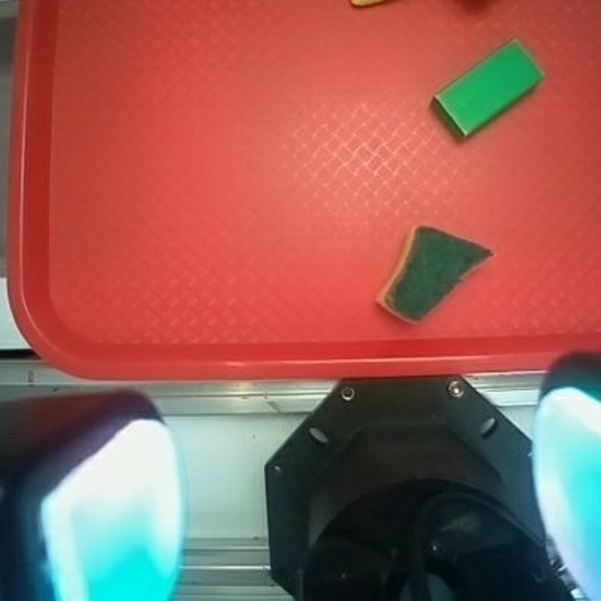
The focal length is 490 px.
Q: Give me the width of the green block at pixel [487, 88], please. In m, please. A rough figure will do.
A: Roughly 0.03 m.
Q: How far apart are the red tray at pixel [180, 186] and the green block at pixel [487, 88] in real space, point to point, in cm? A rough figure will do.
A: Roughly 19 cm.
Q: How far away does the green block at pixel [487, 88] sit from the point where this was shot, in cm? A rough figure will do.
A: Roughly 28 cm.
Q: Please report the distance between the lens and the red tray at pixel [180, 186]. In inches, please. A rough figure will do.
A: Roughly 12 in.
